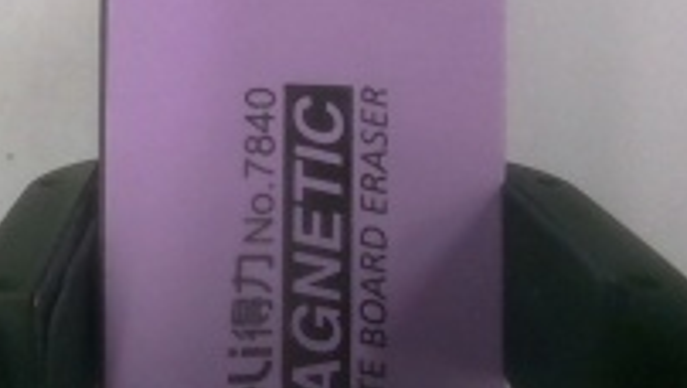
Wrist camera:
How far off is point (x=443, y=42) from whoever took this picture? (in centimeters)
Maybe 8.6 cm.
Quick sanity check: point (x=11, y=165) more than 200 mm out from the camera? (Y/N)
N
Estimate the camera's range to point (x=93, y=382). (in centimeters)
Close to 7.6 cm.
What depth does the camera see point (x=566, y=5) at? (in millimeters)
163 mm or so.
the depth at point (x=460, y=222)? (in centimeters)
Looks like 8.5 cm.
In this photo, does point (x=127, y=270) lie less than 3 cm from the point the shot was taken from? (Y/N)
N
